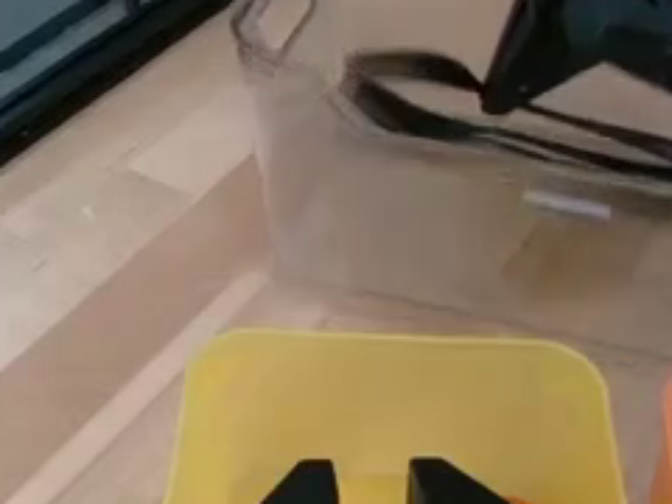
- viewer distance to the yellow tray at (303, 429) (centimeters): 30.8
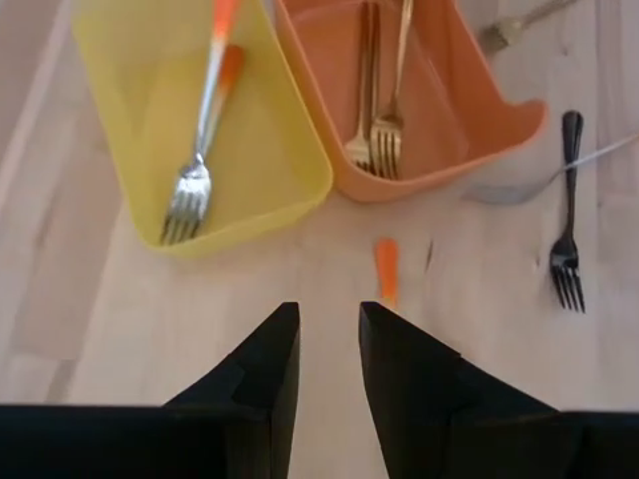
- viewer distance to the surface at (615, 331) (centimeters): 35.0
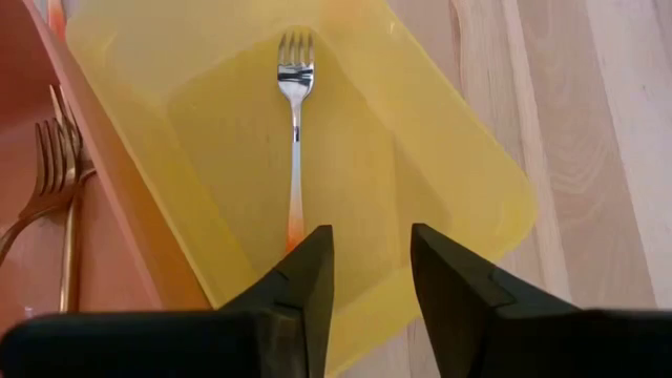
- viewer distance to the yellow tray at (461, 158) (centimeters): 20.6
